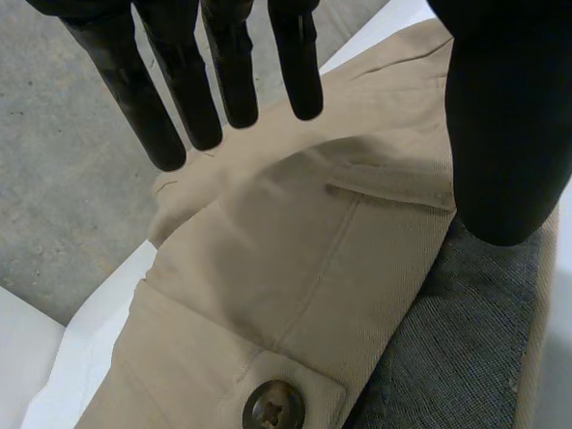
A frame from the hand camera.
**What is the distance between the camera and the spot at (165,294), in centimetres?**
Approximately 20.5 cm.

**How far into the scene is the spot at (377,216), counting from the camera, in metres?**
It's roughly 0.132 m from the lens.

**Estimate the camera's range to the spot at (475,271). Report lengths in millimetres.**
Somewhere near 103 mm.

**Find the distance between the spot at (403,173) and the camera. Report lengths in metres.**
It's roughly 0.137 m from the lens.

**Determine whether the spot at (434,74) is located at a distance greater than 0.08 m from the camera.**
yep

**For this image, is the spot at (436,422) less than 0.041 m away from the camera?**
nope

